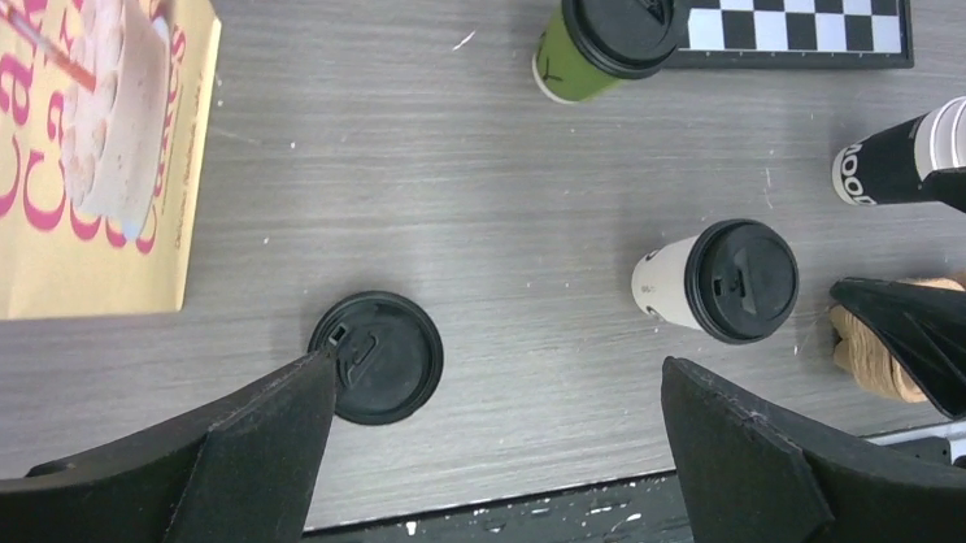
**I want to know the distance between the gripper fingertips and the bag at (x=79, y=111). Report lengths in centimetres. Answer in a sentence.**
From the end effector fingertips to the bag at (x=79, y=111) it is 21.9 centimetres.

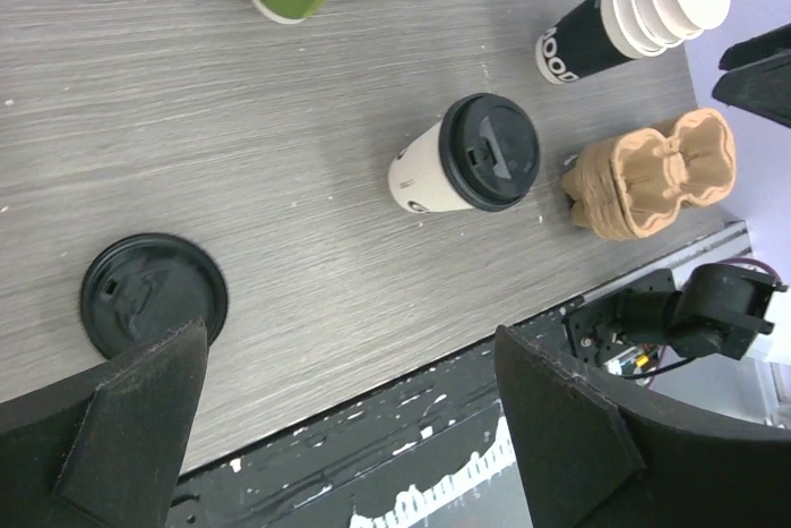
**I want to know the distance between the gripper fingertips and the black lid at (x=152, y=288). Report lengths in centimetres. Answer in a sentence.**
From the end effector fingertips to the black lid at (x=152, y=288) it is 22.7 centimetres.

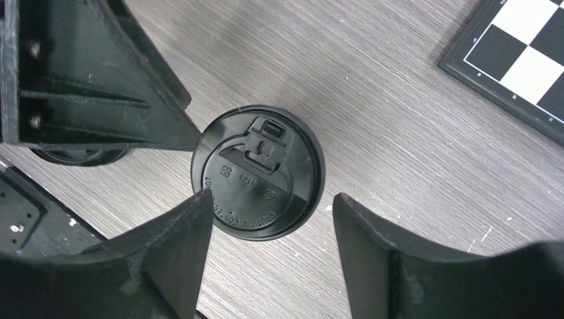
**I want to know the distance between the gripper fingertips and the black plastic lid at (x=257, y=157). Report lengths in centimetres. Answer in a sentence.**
From the end effector fingertips to the black plastic lid at (x=257, y=157) it is 3.8 centimetres.

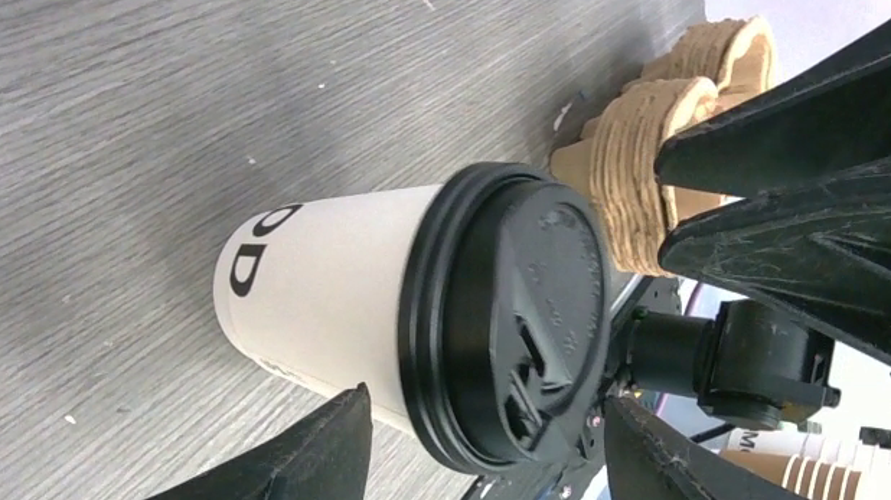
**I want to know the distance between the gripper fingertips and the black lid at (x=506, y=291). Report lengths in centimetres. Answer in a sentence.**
From the end effector fingertips to the black lid at (x=506, y=291) it is 2.7 centimetres.

